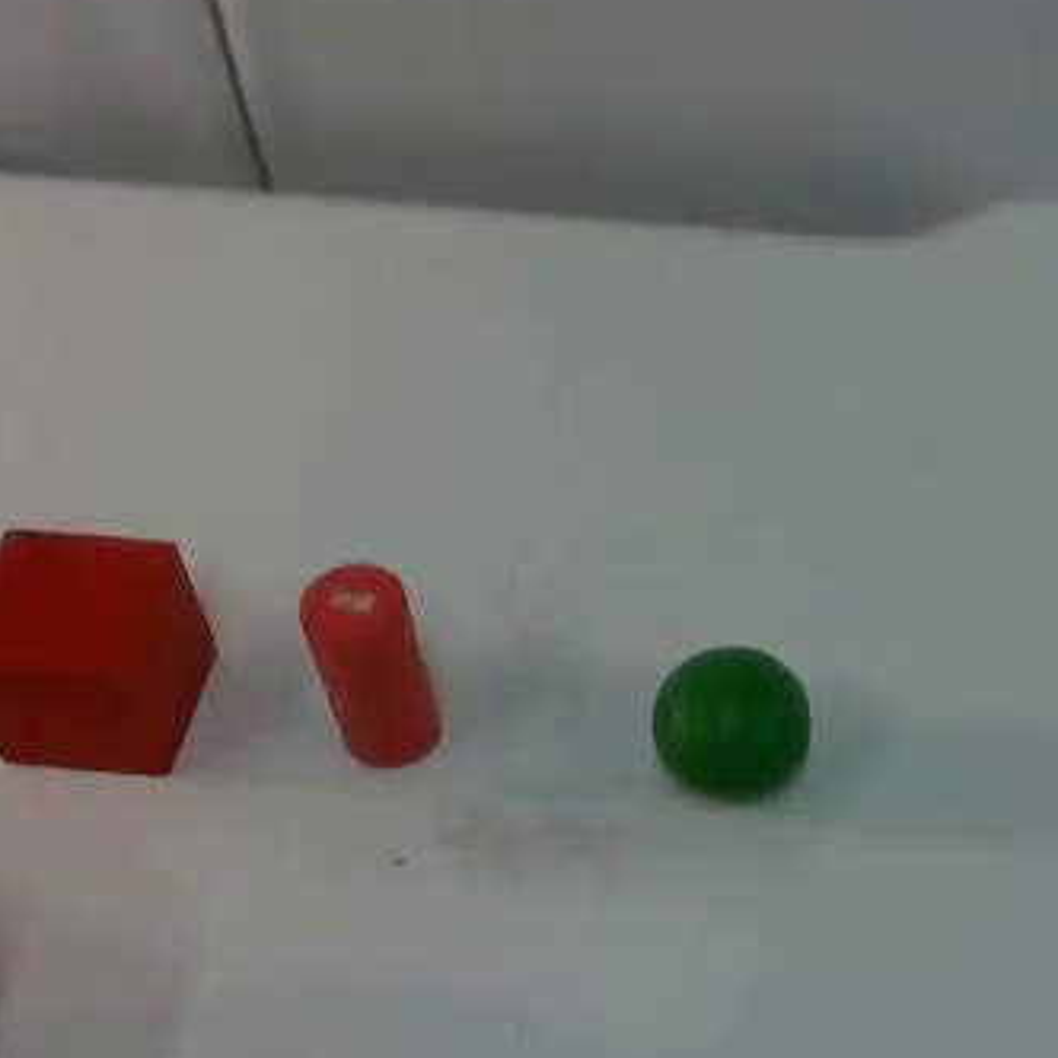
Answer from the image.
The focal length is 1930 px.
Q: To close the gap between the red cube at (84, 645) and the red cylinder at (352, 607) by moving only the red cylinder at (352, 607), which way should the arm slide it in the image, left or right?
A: Left.
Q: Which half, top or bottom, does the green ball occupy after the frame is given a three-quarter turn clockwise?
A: Top.
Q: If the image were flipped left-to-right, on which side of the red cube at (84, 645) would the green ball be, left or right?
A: Left.
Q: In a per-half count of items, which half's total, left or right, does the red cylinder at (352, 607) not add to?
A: Right.
